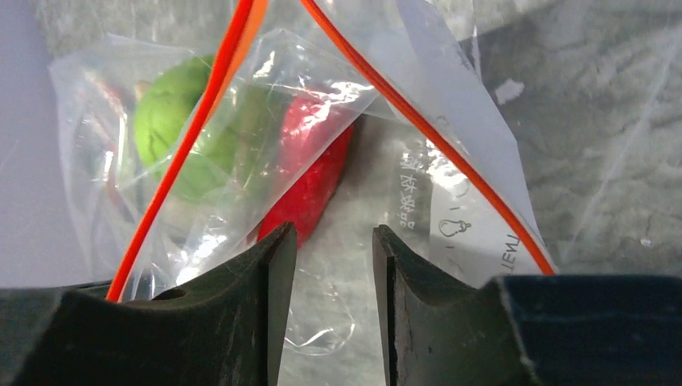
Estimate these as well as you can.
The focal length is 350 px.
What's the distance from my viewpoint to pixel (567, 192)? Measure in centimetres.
11.1 cm
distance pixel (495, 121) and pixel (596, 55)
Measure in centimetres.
3.2 cm
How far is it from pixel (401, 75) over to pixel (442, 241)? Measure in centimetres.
6.6 cm
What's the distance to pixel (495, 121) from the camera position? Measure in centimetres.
11.6 cm
